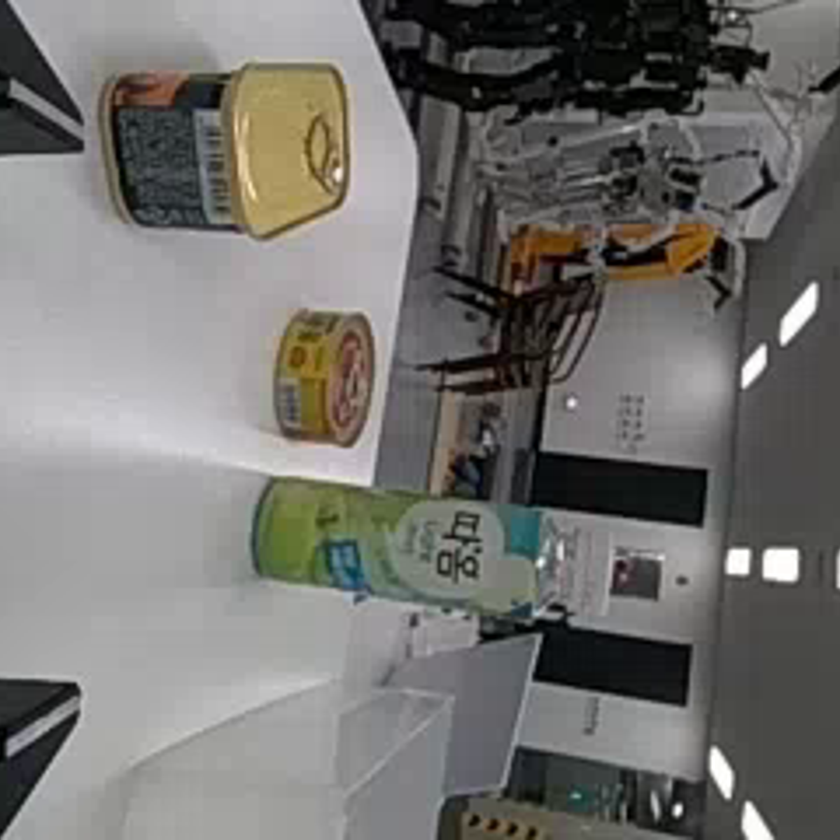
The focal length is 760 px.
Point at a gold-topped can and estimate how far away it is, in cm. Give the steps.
Pixel: (225, 141)
Opposite edges: (225, 75), (225, 229)
Span in pixels = 229 - 75 = 154 px
True span: about 4.7 cm
Distance = focal length * true span / span in pixels = 760 * 4.7 / 154 = 23.2 cm
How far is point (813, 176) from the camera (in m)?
6.941
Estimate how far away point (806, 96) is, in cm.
264.8
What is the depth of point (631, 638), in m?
9.306
